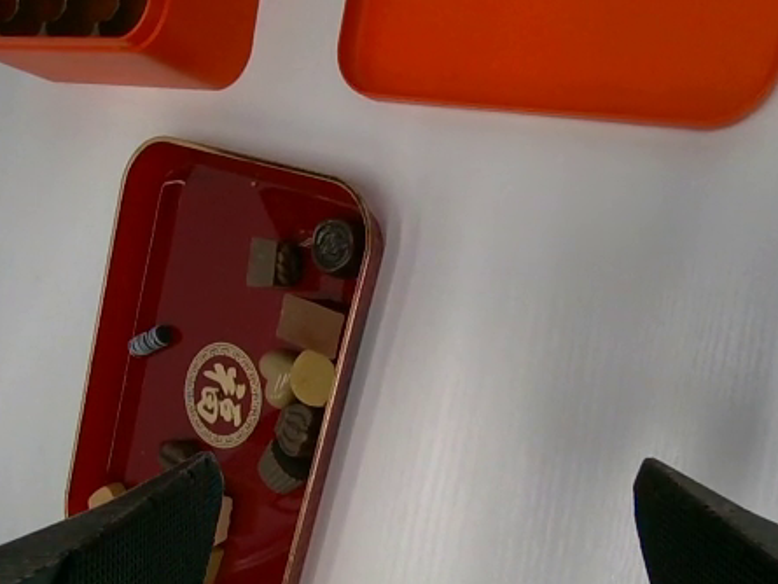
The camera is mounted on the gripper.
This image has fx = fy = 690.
<question>If the photo were rotated 180 degrees, which side would the dark red tray at (210, 208) end up on, right or left?</question>
<answer>right</answer>
<question>If the camera turned away from the dark red tray at (210, 208) by mistake, from which edge of the view would the dark red tray at (210, 208) leave, left or right?</question>
<answer>left</answer>
